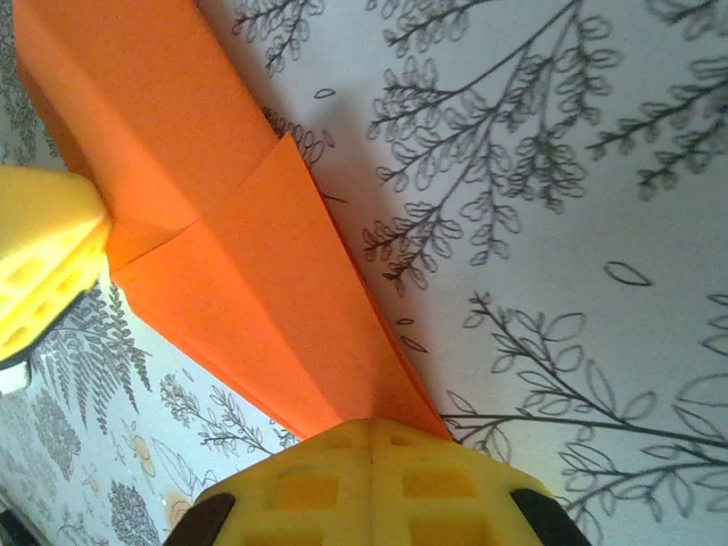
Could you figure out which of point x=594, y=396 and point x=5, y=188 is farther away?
point x=5, y=188
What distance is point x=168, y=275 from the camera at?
approx. 12.2 cm
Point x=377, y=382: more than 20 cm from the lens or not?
no
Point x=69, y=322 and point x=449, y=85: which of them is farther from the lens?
point x=69, y=322
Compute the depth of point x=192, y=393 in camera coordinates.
approx. 13.9 cm
